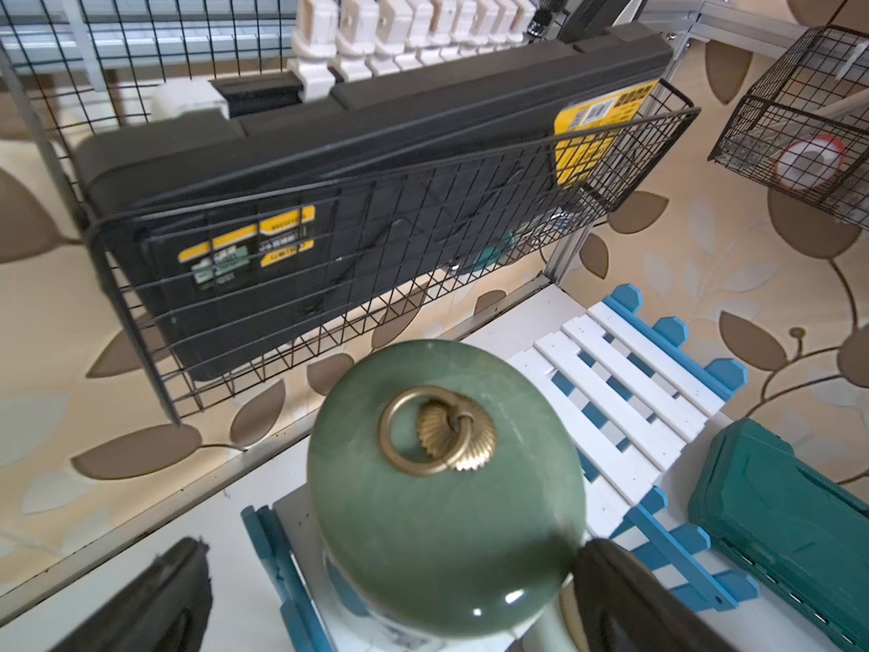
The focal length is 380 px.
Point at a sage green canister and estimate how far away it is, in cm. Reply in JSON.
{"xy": [489, 569], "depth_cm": 8.7}
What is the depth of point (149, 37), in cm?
17.6
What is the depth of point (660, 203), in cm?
64.1
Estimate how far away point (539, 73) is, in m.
0.139
